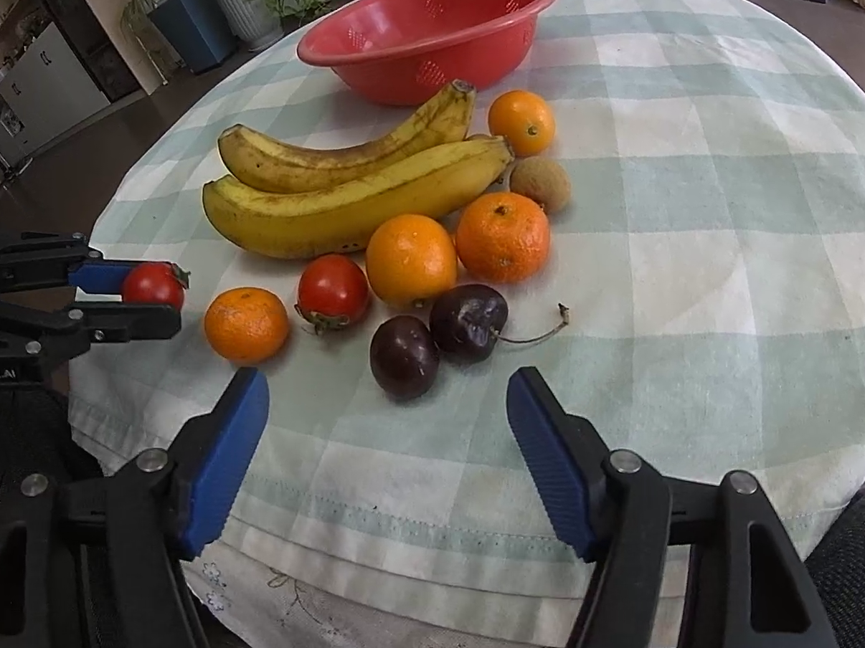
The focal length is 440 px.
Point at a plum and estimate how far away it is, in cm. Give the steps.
Location: (405, 357)
Edges: (385, 322), (422, 395)
Apparent span = √((422 - 385)² + (395 - 322)²) = 82 px
Real span ≈ 3.0 cm
Distance from the camera = focal length · real span / apparent span = 440 · 3.0 / 82 = 16.1 cm
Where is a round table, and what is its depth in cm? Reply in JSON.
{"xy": [742, 266], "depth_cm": 13.9}
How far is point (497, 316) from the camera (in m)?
0.155
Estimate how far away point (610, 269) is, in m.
0.165
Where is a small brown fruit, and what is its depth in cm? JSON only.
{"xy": [539, 187], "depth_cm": 18.2}
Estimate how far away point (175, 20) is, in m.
2.084
